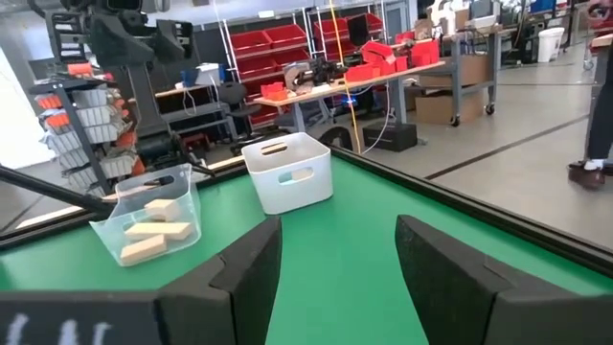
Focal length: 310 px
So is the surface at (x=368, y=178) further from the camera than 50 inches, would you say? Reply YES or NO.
NO
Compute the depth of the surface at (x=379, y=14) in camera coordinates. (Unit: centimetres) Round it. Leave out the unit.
466
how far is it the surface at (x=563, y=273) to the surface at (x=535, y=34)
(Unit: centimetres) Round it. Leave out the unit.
634
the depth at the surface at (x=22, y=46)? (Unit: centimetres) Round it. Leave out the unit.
376
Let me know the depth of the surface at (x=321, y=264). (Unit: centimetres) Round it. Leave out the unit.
37
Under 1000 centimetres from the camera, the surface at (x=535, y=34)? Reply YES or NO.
YES
